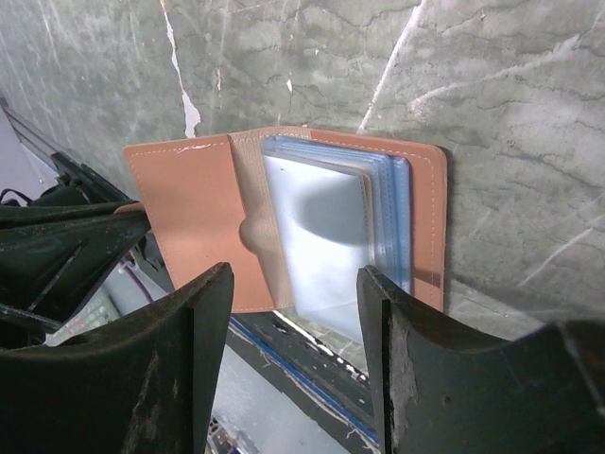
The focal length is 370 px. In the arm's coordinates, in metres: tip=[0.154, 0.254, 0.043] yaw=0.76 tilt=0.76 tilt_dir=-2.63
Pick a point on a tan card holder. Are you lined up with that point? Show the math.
Tan card holder: pixel (202, 186)
Going straight down, the gripper lands at: (328, 245)
Offset right in the image ≈ -0.067 m
Offset up in the image ≈ 0.006 m
Image right, in the arm's axes = (cos(yaw), sin(yaw)) = (cos(0.76), sin(0.76)) = (0.725, 0.689)
Image up, in the arm's axes = (-sin(yaw), cos(yaw)) = (-0.689, 0.725)
Move = offset right × image right + offset up × image up = -0.067 × (0.725, 0.689) + 0.006 × (-0.689, 0.725) = (-0.053, -0.042) m
Goal = tip + move = (0.154, 0.254) + (-0.053, -0.042) = (0.101, 0.212) m
Distance to move = √((-0.053)² + (-0.042)²) = 0.068 m
Lined up (within 0.02 m)? 0.068 ≥ 0.02, so no
